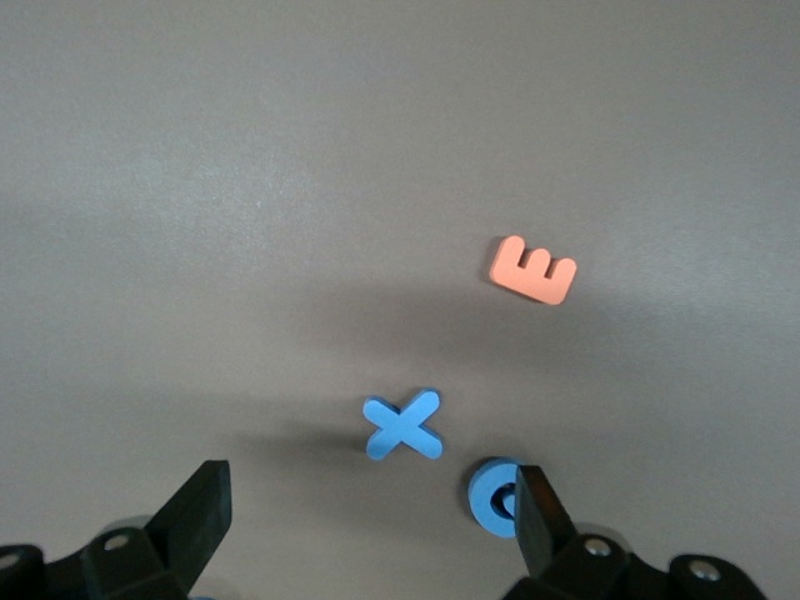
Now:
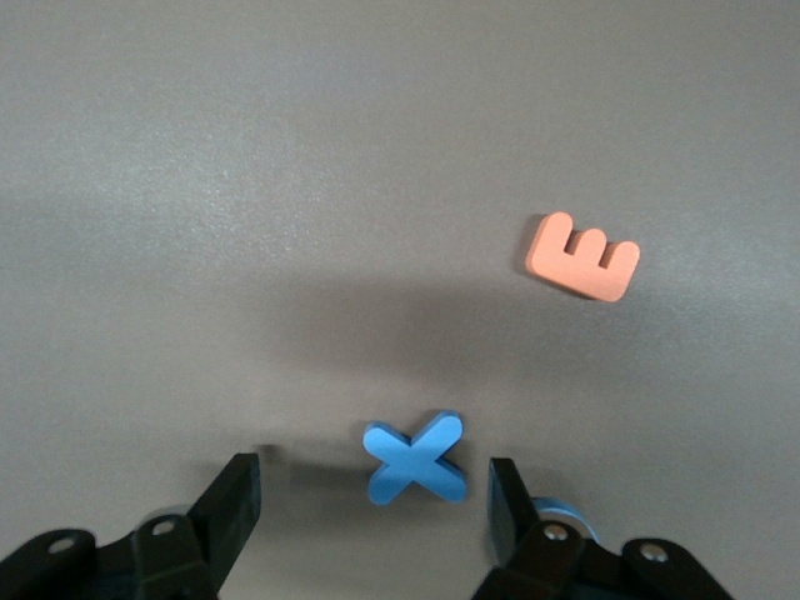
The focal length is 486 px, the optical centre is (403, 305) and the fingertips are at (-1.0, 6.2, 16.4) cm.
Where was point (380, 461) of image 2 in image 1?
[376, 426]
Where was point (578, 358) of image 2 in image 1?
[530, 348]
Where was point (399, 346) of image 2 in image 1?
[391, 338]
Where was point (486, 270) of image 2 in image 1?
[459, 279]
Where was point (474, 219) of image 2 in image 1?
[450, 239]
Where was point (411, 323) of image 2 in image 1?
[401, 319]
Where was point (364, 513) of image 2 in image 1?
[361, 465]
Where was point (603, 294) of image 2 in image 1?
[548, 298]
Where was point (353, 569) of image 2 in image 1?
[353, 510]
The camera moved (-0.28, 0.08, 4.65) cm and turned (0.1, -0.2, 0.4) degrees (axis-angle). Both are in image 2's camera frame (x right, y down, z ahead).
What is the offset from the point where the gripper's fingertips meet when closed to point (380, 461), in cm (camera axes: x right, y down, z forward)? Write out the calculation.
Match in image 1: (376, 426)
Lens distortion: small
With the camera's turn undone = (376, 426) rotated by (-0.1, 0.2, -0.4) degrees = (379, 427)
Shift in y = 427 - 461 = -34 px
Pixels from centre = 427 - 305 = 122 px
Depth = (focal length * move down - pixels from centre * move ahead) / shift = (486 * 0.08 - 122 * 4.65) / (-34) = (38.88 - 567.3) / (-34) = -528.42 / (-34) = 15.5 cm
Right of the camera = (x - centre x) * depth / focal length = (380 - 403) * 15.5 / 486 = -0.7 cm
Down from the camera = (y - centre y) * depth / focal length = (461 - 305) * 15.5 / 486 = 5.0 cm
Offset = (right, down, depth) - fingertips = (-0.7, 5.0, 15.5) - (-1.0, 6.2, 16.4) = (0.3, -1.2, -0.9) cm
Would closing now pinch that exact spot? maybe
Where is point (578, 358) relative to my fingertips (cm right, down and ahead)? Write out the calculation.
Match in image 1: (530, 348)
Lens distortion: small
With the camera's turn undone = (530, 348) rotated by (-0.1, 0.2, -0.4) degrees = (532, 348)
Shift in x = 532 - 578 = -46 px
Pixels from centre = 532 - 403 = 129 px
Depth = (focal length * move right - pixels from centre * move ahead) / shift = (486 * (-0.28) - 129 * 4.65) / (-46) = (-136.08 - 599.85) / (-46) = -735.93 / (-46) = 16.0 cm
Right of the camera = (x - centre x) * depth / focal length = (578 - 403) * 16.0 / 486 = 5.8 cm
Down from the camera = (y - centre y) * depth / focal length = (358 - 305) * 16.0 / 486 = 1.7 cm
Offset = (right, down, depth) - fingertips = (5.8, 1.7, 16.0) - (-1.0, 6.2, 16.4) = (6.8, -4.5, -0.4) cm
Would closing now pinch that exact spot? no
